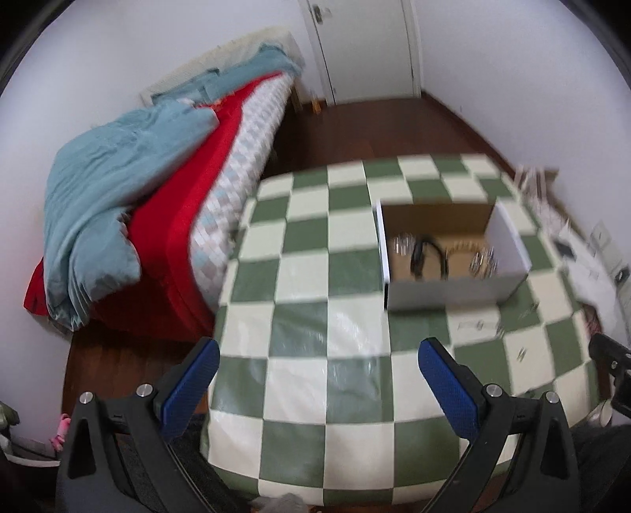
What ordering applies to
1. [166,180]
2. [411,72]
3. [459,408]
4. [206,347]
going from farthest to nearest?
[411,72], [166,180], [206,347], [459,408]

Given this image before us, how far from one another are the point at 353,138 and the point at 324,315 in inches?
58.66

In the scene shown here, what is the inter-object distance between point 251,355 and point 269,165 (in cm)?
140.9

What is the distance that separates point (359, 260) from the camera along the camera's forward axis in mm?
346

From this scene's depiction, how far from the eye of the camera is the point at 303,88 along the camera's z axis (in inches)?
70.63

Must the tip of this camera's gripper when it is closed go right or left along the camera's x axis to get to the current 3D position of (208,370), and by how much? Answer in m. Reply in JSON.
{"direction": "left", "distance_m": 0.048}

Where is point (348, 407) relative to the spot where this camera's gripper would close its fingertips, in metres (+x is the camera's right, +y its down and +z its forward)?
(0.036, 0.121, 0.107)

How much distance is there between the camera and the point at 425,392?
8.90 inches

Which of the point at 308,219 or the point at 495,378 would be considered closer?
the point at 495,378

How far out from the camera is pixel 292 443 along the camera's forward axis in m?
0.223

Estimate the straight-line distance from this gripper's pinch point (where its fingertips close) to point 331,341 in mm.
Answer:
168

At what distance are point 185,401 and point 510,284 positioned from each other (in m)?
0.318

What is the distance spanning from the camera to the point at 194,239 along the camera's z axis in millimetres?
425

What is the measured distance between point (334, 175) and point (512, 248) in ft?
1.197

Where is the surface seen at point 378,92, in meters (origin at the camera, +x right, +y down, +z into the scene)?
(0.588, -1.668, 1.812)

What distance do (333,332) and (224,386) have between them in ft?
0.534

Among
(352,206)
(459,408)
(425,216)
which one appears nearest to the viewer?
(459,408)

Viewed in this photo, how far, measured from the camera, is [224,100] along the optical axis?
3.943 ft

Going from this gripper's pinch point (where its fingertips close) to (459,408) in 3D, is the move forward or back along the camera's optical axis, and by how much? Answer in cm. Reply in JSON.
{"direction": "back", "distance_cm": 6.5}

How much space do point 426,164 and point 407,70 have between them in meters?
2.053

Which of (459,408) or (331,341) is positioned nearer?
(459,408)

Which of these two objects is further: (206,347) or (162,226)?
(162,226)

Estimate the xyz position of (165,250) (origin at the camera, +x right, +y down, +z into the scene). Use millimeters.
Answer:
(-296, -34, 405)

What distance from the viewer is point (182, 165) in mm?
604

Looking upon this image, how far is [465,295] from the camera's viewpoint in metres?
0.250

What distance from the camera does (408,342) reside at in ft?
0.868

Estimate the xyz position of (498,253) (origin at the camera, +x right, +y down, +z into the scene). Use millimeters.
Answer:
(258, -21, 274)
